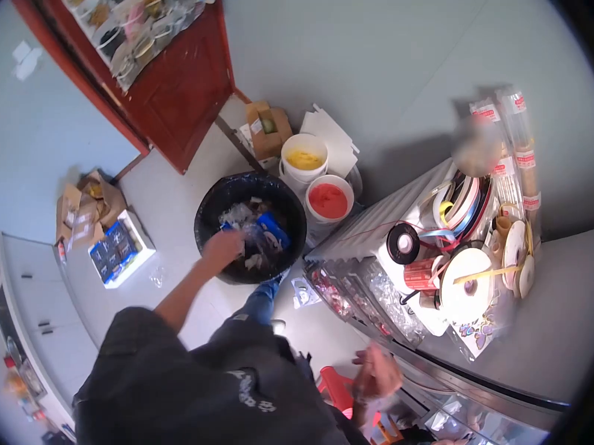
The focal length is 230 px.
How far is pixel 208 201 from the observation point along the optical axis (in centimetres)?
99.5

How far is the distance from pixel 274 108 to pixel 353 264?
1150 millimetres

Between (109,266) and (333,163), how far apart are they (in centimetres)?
155.9

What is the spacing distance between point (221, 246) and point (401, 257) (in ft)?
1.340

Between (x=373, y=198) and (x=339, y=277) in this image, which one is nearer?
(x=339, y=277)

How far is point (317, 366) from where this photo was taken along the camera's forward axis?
1411mm

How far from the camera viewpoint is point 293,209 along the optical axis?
41.13 inches

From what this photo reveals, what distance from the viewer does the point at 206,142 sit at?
156.3 centimetres

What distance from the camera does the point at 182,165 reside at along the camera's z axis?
4.693 feet

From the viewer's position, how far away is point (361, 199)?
4.177ft

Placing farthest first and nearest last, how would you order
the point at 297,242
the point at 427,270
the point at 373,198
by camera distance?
1. the point at 373,198
2. the point at 297,242
3. the point at 427,270

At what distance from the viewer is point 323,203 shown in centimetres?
115.4

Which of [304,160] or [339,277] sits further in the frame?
[304,160]

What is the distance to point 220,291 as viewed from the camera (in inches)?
57.26

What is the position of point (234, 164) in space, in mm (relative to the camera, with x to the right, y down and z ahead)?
(-462, -432, 1632)

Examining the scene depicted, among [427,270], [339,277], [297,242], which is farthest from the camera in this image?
[297,242]

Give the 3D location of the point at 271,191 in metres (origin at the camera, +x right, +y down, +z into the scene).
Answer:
(-0.121, -0.146, 1.082)

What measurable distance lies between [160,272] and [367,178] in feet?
4.771

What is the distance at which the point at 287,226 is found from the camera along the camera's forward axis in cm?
111.1

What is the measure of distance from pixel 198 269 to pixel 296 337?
121.6 cm

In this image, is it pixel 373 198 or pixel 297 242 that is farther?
pixel 373 198

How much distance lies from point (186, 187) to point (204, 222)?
0.662 meters

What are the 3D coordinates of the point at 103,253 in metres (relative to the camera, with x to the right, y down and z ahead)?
(-1.332, 0.229, 1.159)
